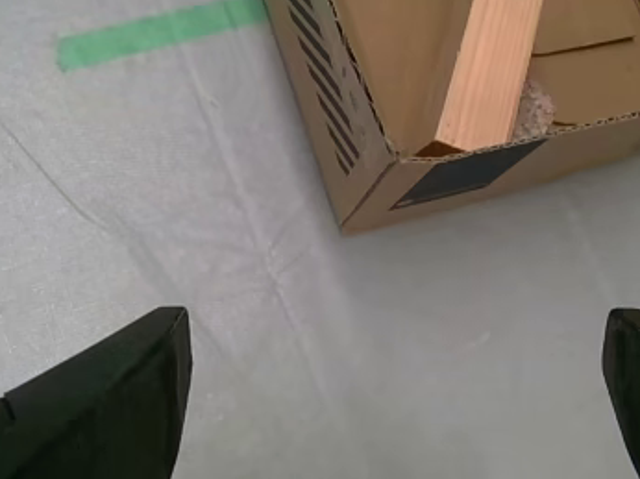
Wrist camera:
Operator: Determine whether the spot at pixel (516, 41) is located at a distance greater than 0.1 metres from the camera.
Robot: yes
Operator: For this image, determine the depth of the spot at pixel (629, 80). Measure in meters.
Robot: approximately 0.430 metres
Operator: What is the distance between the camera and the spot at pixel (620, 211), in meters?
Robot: approximately 0.408 metres
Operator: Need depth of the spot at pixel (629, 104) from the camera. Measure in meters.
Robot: approximately 0.423 metres
